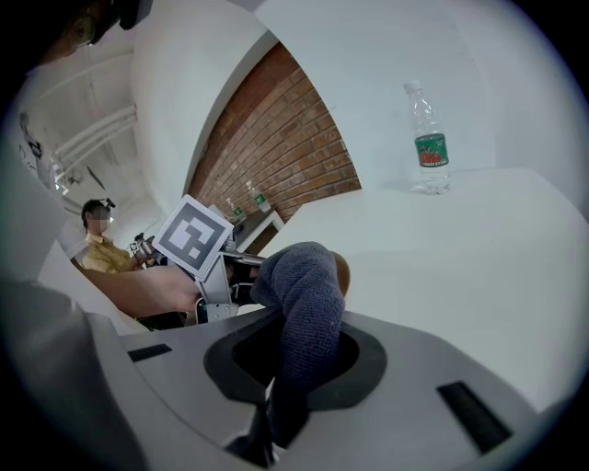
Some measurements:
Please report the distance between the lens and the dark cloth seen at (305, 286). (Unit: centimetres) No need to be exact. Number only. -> 8
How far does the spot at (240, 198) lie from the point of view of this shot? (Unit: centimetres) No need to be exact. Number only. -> 109
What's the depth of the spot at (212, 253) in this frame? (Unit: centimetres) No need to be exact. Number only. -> 12
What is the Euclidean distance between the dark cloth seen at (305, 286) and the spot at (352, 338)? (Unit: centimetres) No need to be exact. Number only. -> 4
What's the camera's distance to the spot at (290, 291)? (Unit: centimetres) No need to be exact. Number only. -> 9
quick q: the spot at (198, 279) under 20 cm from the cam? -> Yes.
